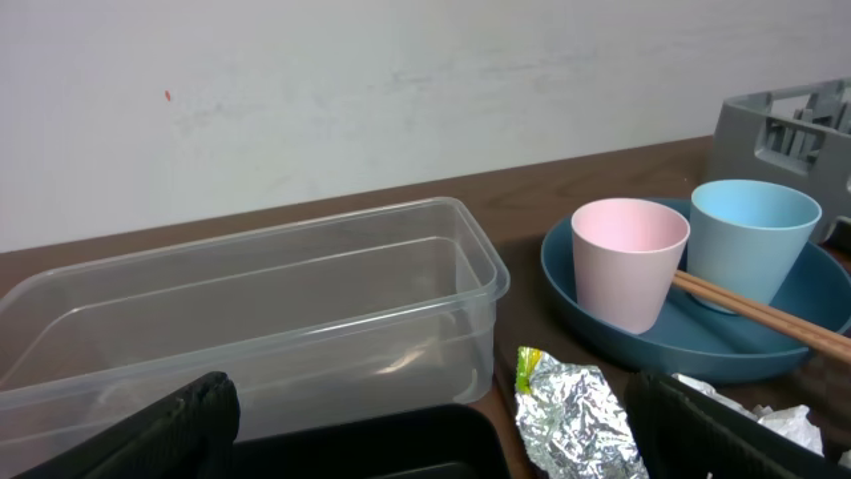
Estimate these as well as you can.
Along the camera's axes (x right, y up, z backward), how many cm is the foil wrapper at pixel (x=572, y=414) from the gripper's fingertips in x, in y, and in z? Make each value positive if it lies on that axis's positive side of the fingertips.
(8.1, -6.4, -14.6)
